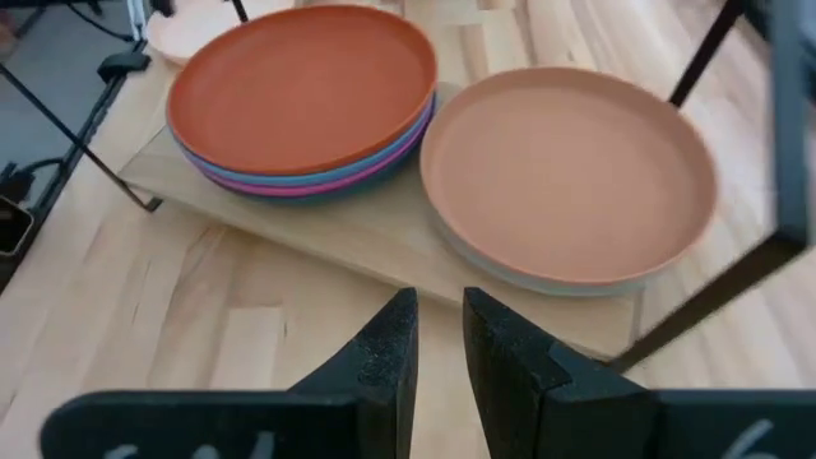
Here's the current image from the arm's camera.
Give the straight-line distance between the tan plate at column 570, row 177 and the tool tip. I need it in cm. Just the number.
23.4
